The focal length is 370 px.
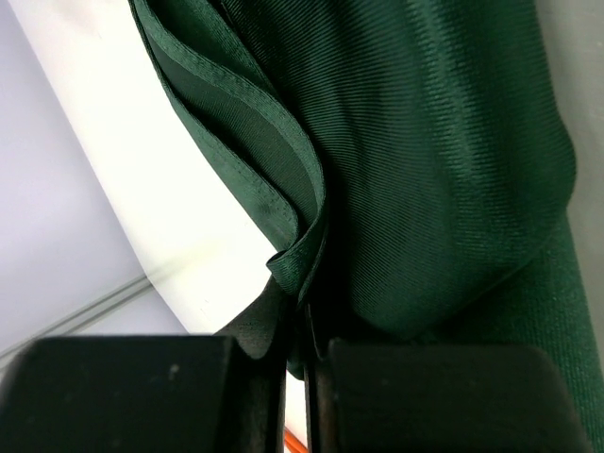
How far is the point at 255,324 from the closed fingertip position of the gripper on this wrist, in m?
0.063

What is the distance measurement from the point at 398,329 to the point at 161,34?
120 mm

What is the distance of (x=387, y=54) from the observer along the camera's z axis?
2.70 inches

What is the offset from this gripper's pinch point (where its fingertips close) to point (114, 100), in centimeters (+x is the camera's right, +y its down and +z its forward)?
(-13.5, -11.2, 12.0)

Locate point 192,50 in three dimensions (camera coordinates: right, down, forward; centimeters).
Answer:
(-3.6, -5.8, 12.0)

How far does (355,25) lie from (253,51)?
4.5 centimetres

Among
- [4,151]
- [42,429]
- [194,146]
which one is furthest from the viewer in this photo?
[4,151]

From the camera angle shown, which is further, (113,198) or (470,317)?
(113,198)

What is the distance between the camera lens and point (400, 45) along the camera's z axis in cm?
6.4

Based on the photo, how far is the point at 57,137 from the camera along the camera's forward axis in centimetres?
54.8

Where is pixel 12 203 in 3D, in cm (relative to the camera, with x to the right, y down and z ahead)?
(-43.6, -3.8, 55.0)

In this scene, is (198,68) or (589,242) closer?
(589,242)

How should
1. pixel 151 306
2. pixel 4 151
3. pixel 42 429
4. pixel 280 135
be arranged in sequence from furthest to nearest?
pixel 151 306 > pixel 4 151 > pixel 280 135 > pixel 42 429

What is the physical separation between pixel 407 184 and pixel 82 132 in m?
0.515

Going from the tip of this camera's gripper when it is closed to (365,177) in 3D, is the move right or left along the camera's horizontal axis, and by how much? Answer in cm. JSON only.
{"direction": "right", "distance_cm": 1.9}

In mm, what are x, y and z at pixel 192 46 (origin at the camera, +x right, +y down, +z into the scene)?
(-37, -60, 122)

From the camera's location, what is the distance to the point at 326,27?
3.17 inches

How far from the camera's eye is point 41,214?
0.584 metres

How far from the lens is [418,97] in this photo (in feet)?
0.218

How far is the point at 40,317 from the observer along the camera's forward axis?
0.658 meters

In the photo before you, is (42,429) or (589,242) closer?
(42,429)

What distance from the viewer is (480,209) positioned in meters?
0.066

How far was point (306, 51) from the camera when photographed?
3.58 inches

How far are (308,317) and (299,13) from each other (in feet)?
0.240

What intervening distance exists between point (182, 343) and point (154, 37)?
0.427ft

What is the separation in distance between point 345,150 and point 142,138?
21.1cm

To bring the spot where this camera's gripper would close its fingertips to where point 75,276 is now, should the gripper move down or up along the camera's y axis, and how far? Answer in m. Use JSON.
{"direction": "down", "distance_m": 0.070}
